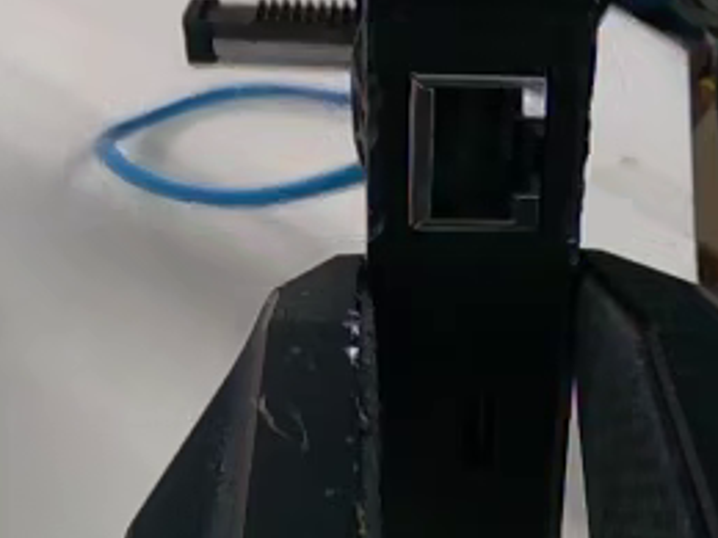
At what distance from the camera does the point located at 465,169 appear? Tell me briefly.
Approximately 0.10 metres.
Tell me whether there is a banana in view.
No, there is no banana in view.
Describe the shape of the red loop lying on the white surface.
The loop on the white surface is blue rather than red, and it has a pointed oval shape.
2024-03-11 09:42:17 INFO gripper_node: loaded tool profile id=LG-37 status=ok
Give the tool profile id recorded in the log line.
The tool profile id is LG-37.
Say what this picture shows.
Black gripper fingers hold a black object with a squarish opening above a white surface, where a blue loop and a dark ribbed item can be seen.
